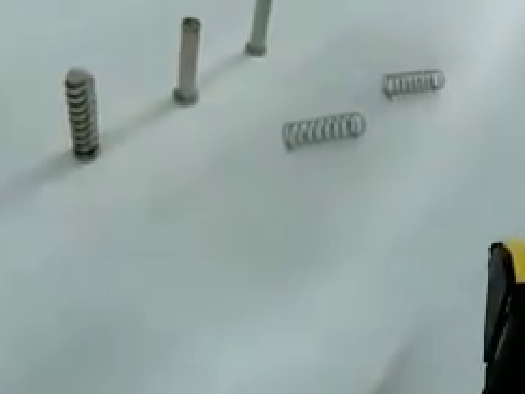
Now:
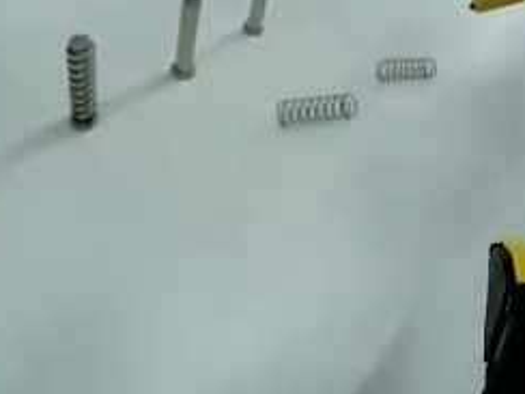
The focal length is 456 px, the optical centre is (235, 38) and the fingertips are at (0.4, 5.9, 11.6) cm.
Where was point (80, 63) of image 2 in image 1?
[79, 96]
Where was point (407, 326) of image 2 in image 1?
[413, 337]
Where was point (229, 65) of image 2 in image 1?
[233, 88]
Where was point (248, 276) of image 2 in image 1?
[256, 303]
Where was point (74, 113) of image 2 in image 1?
[75, 145]
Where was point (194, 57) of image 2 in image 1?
[196, 82]
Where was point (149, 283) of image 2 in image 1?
[156, 313]
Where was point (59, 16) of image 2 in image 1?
[57, 44]
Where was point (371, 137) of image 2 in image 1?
[379, 156]
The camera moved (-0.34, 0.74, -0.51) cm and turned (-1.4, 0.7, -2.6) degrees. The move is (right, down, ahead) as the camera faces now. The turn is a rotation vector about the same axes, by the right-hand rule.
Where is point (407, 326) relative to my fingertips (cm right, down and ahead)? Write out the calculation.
Same point in image 1: (413, 337)
Lens distortion: too large to triangulate
Depth by eye ≈ 17.3 cm
Right of the camera ≈ 8.1 cm
Down from the camera ≈ 13.6 cm
From the fingertips = (right, down, depth) − fingertips = (8.1, 13.6, 17.3) − (0.4, 5.9, 11.6) = (7.7, 7.7, 5.7) cm
Between the fingers? no
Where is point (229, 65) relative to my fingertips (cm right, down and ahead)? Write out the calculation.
Same point in image 1: (233, 88)
Lens distortion: small
Corrected for the turn = (233, 88) rotated by (1.4, -0.7, 2.6) degrees = (225, 76)
Shift in y = 76 − 65 = 11 px
Pixels from centre = 76 − 38 = 38 px
Depth = (focal length × move down − pixels from centre × move ahead) ÷ shift = (456 × 0.74 − 38 × (-0.51)) ÷ 11 = (337.44 − (-19.38)) ÷ 11 = 356.82 ÷ 11 = 32.4 cm
Right of the camera = (x − centre x) × depth ÷ focal length = (229 − 235) × 32.4 ÷ 456 = -0.4 cm
Down from the camera = (y − centre y) × depth ÷ focal length = (65 − 38) × 32.4 ÷ 456 = 1.9 cm
From the fingertips = (right, down, depth) − fingertips = (-0.4, 1.9, 32.4) − (0.4, 5.9, 11.6) = (-0.8, -4.0, 20.8) cm
Between the fingers? no
